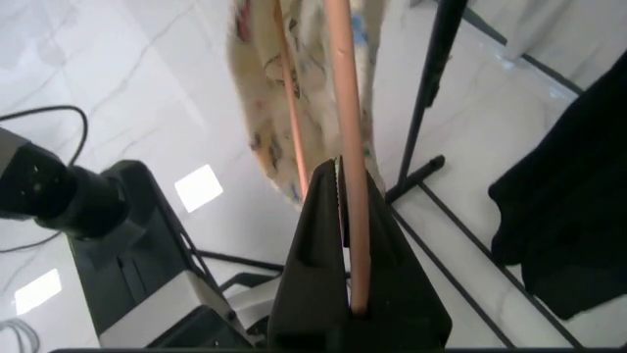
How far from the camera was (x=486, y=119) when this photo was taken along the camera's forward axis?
1.21 m

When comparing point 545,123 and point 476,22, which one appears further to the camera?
point 476,22

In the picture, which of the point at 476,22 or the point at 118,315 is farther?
the point at 476,22

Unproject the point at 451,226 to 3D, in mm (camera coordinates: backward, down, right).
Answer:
(-1043, 168, 462)

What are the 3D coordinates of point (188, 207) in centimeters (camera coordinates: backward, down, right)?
(-118.4, 11.7, -45.9)

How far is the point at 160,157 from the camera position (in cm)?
129.8

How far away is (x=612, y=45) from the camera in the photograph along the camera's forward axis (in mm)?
1052

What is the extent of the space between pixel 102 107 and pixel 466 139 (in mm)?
1584

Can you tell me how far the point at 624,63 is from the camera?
0.40 m

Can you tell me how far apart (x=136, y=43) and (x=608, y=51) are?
2028 mm

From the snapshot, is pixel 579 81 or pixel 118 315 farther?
pixel 579 81

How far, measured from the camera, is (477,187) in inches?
43.08

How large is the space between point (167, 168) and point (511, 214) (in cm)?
117.7

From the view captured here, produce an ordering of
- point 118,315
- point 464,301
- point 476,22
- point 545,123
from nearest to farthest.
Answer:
point 118,315
point 464,301
point 545,123
point 476,22

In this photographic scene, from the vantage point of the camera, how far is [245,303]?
777 millimetres

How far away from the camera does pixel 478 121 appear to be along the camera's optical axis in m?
1.21

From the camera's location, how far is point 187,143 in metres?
1.32

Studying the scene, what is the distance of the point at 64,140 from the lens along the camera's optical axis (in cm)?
138.4

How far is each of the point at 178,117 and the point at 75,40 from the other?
0.91m

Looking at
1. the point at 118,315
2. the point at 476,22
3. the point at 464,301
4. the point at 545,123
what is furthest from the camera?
the point at 476,22

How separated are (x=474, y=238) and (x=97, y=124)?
159.7 centimetres

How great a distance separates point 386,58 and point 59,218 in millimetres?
1347

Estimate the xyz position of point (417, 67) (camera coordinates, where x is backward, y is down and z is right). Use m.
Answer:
(-1.367, -0.471, 0.461)
